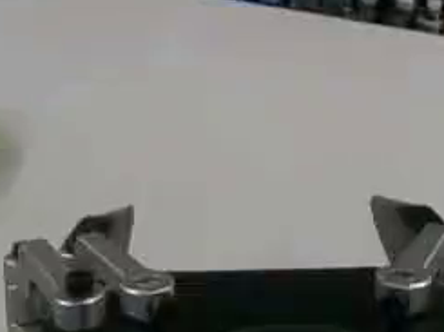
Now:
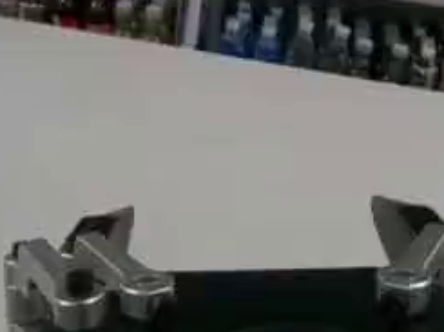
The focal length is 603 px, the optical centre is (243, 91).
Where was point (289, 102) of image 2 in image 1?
[295, 49]
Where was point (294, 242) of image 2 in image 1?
[303, 187]
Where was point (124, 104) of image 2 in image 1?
[126, 50]
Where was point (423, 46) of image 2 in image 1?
out of view
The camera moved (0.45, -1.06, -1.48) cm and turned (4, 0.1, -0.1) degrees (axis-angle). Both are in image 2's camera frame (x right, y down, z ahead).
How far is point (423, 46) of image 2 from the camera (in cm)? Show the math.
Match in image 1: out of view, so can't triangulate
Estimated depth ≈ 137.3 cm
